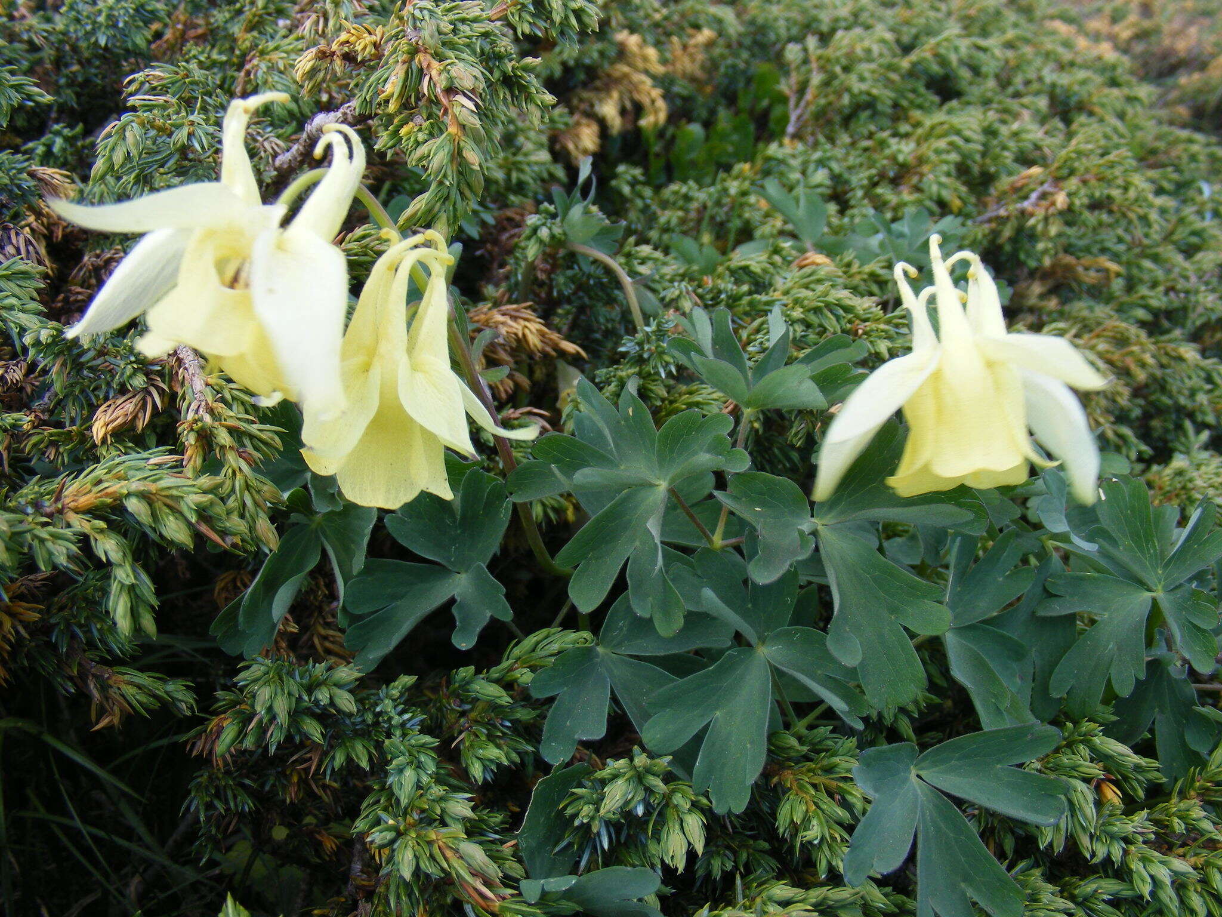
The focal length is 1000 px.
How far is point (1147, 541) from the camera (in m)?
0.21
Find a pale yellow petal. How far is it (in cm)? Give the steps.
Position in the image: (161, 211)
Edge pixels: (56, 213), (247, 206)
Apparent size = sqrt((247 - 56)^2 + (213 - 206)^2) = 191 px
True size ≈ 2.8 cm
Depth = focal length * true size / apparent size = 1000 * 2.8 / 191 = 14.7 cm
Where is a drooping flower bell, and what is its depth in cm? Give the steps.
Position in the image: (238, 269)
Edge pixels: (50, 203), (343, 308)
Apparent size = sqrt((343 - 50)^2 + (308 - 203)^2) = 311 px
True size ≈ 4.6 cm
Depth = focal length * true size / apparent size = 1000 * 4.6 / 311 = 14.8 cm
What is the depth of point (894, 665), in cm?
18.2
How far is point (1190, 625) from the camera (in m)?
0.20
